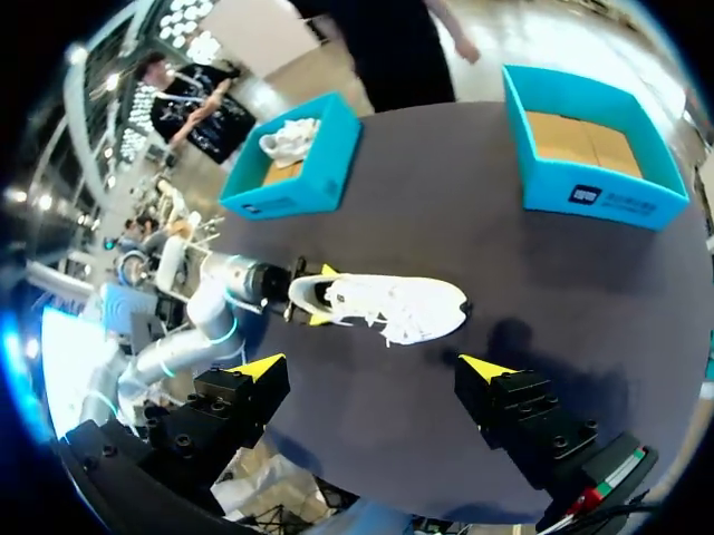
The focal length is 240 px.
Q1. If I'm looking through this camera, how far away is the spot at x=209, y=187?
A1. about 290.6 cm

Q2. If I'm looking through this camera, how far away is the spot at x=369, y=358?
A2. about 41.7 cm

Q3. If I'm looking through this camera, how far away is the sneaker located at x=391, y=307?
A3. about 33.7 cm

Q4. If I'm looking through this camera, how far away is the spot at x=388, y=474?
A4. about 33.7 cm

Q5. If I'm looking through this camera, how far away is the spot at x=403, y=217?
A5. about 45.7 cm

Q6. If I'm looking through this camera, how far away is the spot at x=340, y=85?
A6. about 213.2 cm

